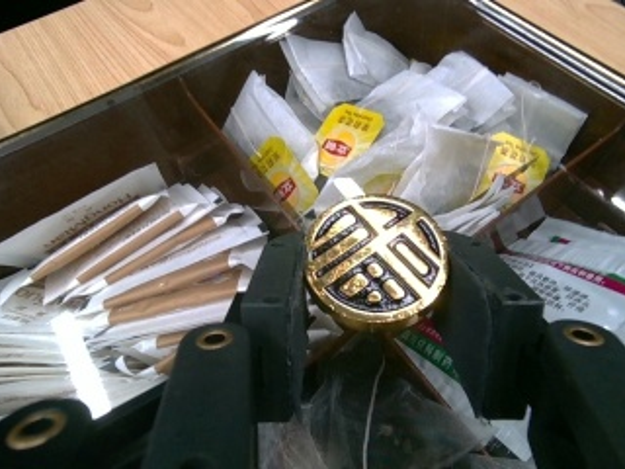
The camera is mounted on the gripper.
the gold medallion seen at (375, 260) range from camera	0.092m.
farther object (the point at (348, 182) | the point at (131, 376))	The point at (348, 182).
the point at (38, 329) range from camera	0.141m.
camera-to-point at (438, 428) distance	0.104m.
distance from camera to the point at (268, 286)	0.079m.
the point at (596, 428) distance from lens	0.049m.
